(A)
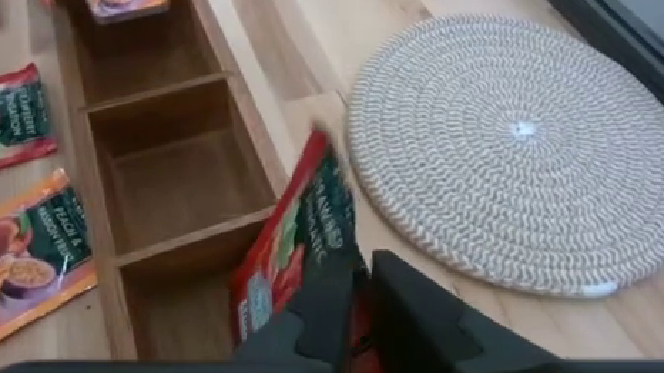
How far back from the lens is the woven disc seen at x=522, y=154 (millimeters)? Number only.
261

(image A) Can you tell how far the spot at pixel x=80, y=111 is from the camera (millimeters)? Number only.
199

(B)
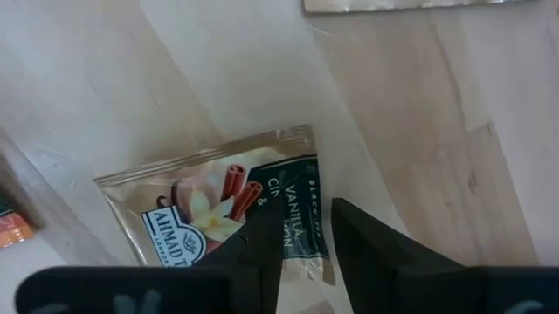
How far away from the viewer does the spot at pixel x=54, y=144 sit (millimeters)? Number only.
101

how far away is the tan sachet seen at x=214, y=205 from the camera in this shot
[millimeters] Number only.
107

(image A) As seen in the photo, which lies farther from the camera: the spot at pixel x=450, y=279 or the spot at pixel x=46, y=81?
spot at pixel x=46, y=81

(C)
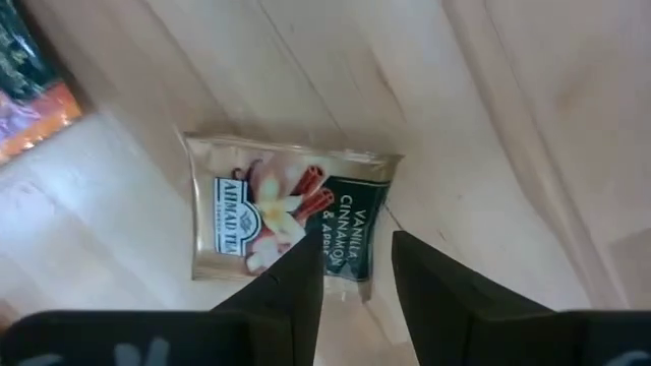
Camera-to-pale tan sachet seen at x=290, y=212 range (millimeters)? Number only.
125

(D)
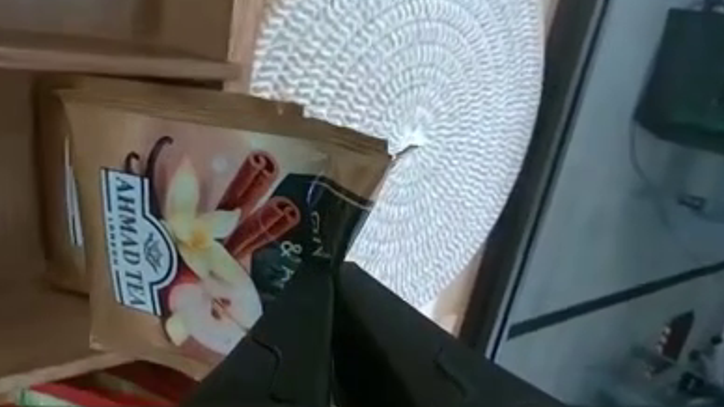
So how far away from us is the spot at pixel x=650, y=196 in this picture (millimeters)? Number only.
2805

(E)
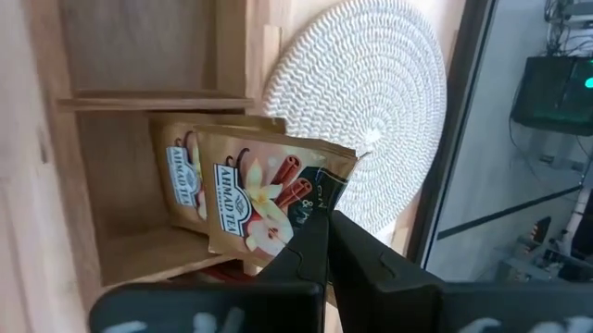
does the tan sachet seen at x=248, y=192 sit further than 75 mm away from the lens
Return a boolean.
True

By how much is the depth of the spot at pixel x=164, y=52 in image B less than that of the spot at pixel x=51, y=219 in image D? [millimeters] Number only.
69

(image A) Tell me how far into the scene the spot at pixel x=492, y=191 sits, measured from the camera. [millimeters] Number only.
247

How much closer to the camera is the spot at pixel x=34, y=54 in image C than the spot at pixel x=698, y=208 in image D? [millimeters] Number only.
2812

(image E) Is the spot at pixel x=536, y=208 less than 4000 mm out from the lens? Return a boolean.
True

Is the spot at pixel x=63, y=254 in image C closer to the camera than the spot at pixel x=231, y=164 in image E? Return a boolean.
False

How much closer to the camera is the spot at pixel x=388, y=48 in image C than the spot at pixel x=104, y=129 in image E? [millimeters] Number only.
38

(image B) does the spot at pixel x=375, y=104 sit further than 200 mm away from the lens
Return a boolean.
False

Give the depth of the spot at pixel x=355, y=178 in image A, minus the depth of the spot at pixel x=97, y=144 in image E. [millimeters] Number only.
108

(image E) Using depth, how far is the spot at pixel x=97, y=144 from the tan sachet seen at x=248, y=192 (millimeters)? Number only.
83

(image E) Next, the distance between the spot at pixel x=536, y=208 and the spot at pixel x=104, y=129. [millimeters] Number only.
3802

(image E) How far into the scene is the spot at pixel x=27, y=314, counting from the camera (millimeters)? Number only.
152

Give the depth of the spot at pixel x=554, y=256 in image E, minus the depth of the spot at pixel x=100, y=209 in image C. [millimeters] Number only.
2677

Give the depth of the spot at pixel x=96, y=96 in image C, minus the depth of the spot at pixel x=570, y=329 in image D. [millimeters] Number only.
-2615

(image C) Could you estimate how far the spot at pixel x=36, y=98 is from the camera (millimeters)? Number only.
111

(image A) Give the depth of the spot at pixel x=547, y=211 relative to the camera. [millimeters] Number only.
244

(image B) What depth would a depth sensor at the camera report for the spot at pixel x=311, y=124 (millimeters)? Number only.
98

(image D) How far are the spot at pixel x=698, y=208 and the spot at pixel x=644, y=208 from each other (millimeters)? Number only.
293

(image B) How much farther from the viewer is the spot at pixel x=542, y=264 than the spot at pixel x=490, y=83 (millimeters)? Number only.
21

